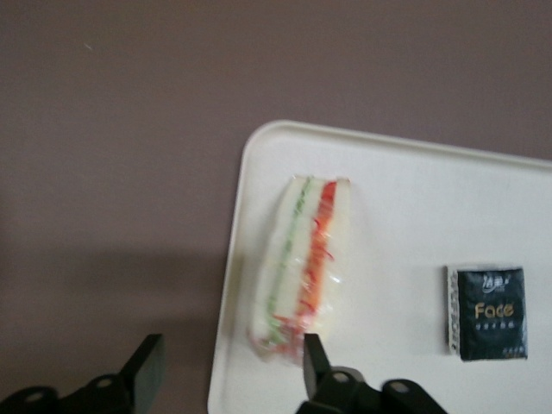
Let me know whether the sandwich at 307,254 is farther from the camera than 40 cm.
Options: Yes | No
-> No
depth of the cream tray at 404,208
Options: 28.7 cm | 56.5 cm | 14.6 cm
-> 28.7 cm
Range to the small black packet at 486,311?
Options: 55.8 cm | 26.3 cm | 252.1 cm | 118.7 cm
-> 26.3 cm
